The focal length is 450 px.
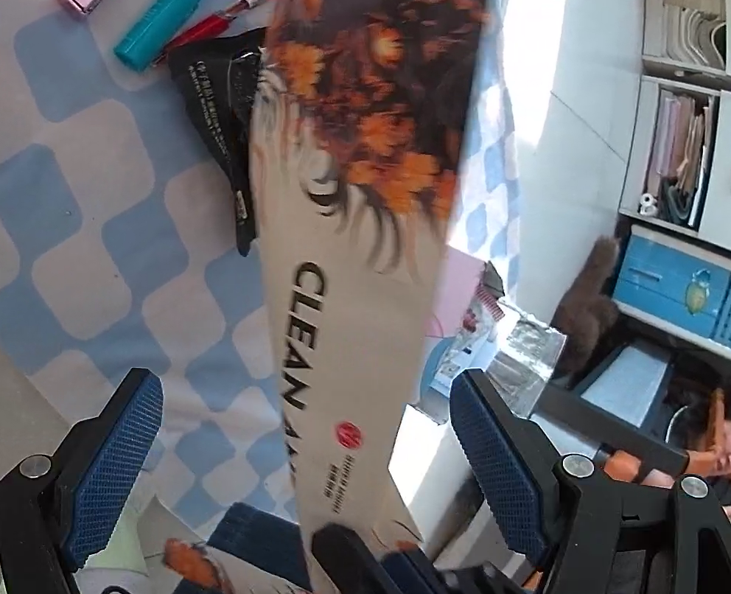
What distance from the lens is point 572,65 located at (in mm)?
626

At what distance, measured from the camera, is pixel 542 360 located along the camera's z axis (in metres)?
0.443

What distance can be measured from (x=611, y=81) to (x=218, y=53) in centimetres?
89.4

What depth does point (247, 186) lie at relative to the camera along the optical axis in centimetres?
27.8

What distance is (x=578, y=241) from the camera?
88.3 cm

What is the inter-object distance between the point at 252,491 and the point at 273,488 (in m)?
0.029

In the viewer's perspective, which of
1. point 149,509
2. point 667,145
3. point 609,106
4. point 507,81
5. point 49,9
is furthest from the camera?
point 667,145

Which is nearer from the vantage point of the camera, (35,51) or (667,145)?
(35,51)

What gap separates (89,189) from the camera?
221mm

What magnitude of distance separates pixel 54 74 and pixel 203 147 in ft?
0.351

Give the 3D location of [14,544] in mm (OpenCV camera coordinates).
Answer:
(-54, 42, 48)

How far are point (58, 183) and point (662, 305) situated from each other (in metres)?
1.295

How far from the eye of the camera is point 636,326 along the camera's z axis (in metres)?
1.124

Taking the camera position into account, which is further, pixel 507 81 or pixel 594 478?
pixel 507 81

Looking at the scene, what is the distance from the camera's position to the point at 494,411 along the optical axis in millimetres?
99

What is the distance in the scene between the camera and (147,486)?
32.6 cm

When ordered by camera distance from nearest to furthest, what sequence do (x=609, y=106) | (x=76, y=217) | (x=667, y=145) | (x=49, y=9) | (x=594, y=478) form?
(x=594, y=478)
(x=49, y=9)
(x=76, y=217)
(x=609, y=106)
(x=667, y=145)

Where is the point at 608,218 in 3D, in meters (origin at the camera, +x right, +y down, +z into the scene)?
(0.621, -0.181, 1.022)

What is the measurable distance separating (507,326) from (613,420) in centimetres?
47.2

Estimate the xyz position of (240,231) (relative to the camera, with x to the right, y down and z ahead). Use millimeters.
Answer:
(-83, -43, 294)

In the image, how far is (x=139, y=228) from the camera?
253mm

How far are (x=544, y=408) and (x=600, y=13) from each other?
2.551ft

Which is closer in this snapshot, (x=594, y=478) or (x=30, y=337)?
(x=594, y=478)
